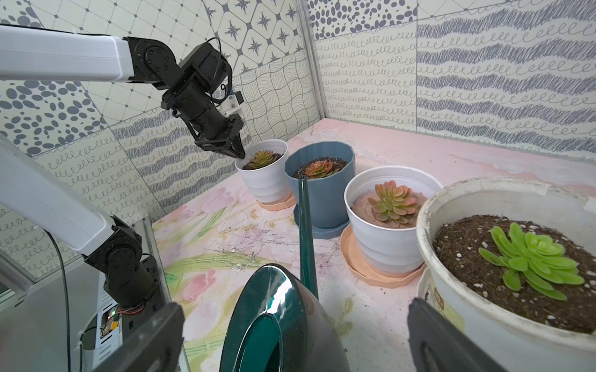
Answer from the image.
The surface at (202, 303) vs the surface at (464, 350), which is nearer the lens?
=> the surface at (464, 350)
Compute the norm of the vector from the surface at (464, 350) to the surface at (304, 248). [m] No need to be exact.
=> 0.26 meters
Could you tell me how far apart the surface at (202, 303) and the surface at (523, 272) really are? [m] No need to be exact.
=> 0.44 meters
From this vantage point, how far off is the surface at (265, 364)? [m] No need to be exact.
=> 0.21 meters
